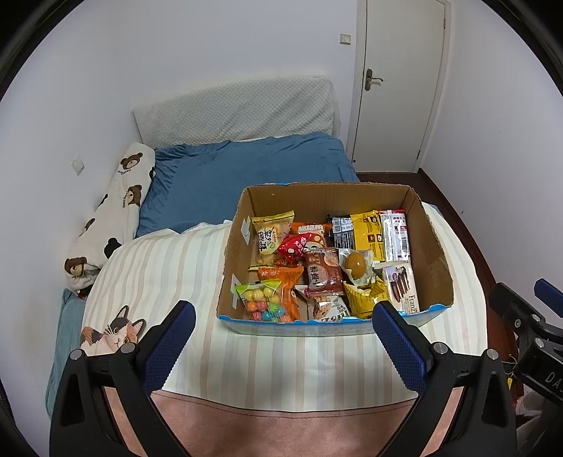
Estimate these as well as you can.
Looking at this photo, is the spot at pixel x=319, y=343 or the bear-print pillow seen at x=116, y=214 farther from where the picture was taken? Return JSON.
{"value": "bear-print pillow seen at x=116, y=214"}

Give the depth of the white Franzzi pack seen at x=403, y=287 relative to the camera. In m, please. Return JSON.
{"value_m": 0.314}

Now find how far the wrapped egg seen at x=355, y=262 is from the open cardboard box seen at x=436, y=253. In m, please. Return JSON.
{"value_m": 0.144}

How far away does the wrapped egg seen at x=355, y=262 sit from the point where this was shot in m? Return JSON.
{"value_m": 0.341}

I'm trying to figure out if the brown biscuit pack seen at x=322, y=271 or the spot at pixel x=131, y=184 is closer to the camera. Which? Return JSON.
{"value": "brown biscuit pack seen at x=322, y=271"}

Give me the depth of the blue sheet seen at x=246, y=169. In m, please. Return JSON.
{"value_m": 1.225}

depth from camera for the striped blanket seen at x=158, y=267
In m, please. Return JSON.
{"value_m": 0.401}

